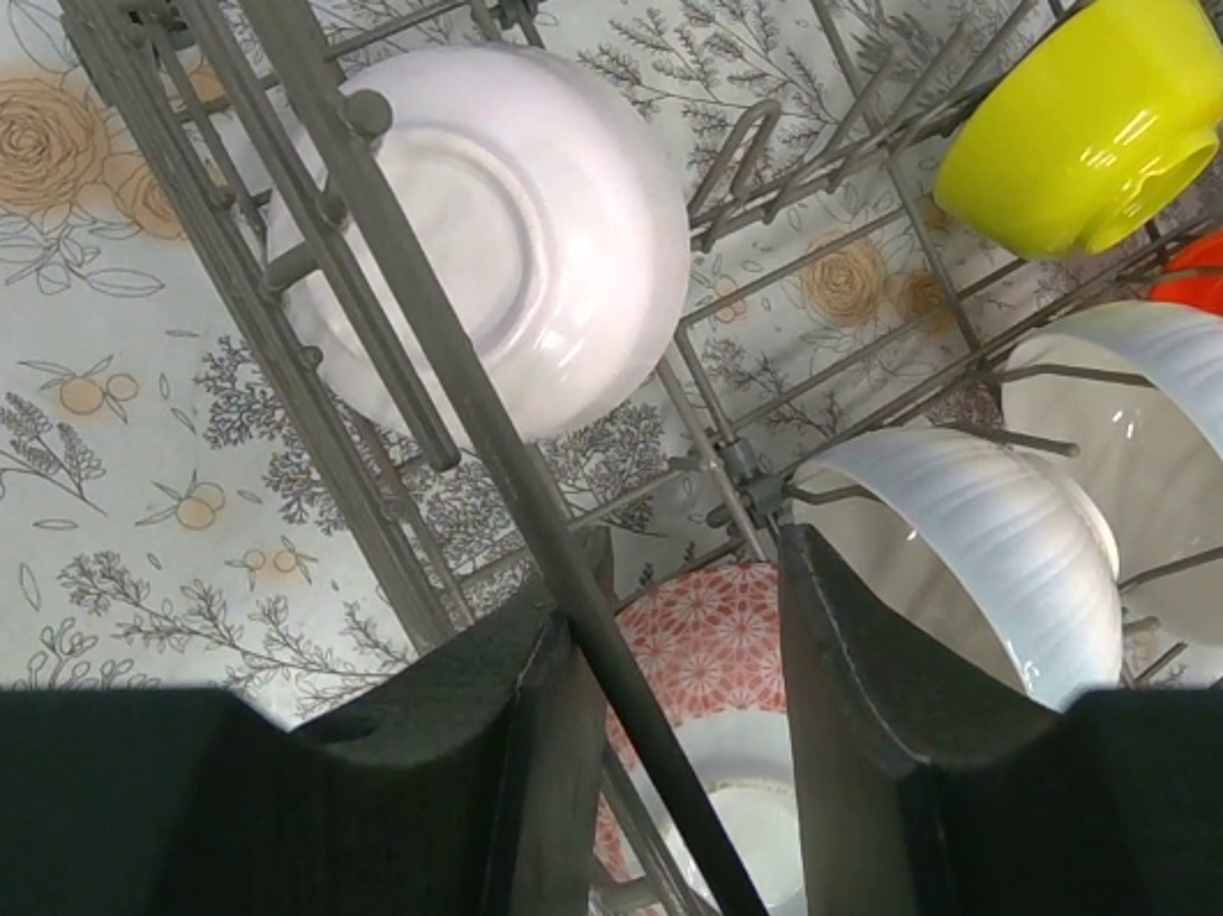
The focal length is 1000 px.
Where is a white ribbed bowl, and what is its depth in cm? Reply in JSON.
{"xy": [981, 547], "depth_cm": 26.5}
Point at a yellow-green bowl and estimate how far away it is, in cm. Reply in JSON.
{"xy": [1083, 144], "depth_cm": 31.1}
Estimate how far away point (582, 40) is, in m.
0.365
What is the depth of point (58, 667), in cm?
28.7
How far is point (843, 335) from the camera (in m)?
0.397
